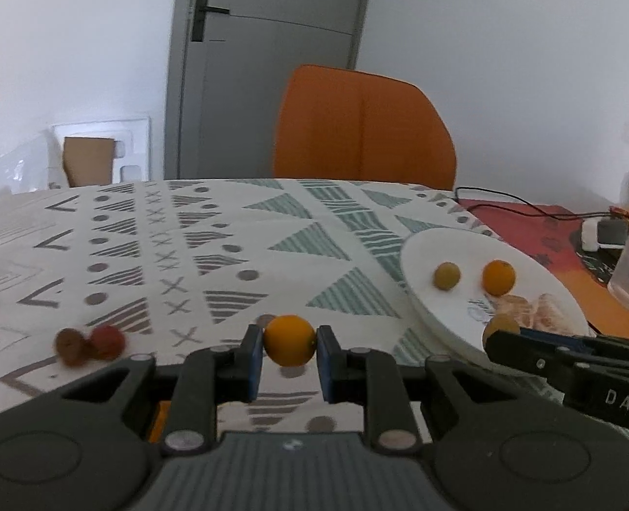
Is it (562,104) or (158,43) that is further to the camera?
(158,43)

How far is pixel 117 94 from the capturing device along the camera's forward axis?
128.4cm

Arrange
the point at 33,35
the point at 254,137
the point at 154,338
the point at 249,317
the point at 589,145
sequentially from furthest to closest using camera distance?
the point at 254,137 → the point at 33,35 → the point at 589,145 → the point at 249,317 → the point at 154,338

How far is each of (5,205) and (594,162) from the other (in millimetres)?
1152

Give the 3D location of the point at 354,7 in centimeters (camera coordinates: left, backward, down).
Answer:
(-21.1, -145.9, -119.6)

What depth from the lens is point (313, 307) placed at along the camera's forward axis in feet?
0.945

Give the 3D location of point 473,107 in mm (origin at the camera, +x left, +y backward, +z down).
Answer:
(-527, -1043, -481)

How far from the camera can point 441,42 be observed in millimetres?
1107

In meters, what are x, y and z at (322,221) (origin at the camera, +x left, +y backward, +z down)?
(-0.009, -0.412, -0.039)

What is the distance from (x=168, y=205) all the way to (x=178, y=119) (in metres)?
1.272

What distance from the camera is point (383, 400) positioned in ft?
0.251

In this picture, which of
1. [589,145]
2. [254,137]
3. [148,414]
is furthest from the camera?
[254,137]

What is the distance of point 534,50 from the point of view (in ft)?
2.546

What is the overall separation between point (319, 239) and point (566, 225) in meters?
0.599

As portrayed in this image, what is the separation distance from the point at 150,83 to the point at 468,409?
1641 mm

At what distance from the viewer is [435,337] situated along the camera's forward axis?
284mm

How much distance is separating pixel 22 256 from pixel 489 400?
36.9cm

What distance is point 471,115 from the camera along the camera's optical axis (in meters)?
1.059

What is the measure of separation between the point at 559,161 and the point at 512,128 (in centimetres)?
19.3

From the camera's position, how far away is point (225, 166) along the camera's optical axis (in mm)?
1664

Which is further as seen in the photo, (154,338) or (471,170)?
(471,170)

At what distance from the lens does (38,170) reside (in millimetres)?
1121

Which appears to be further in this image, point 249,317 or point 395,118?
point 395,118
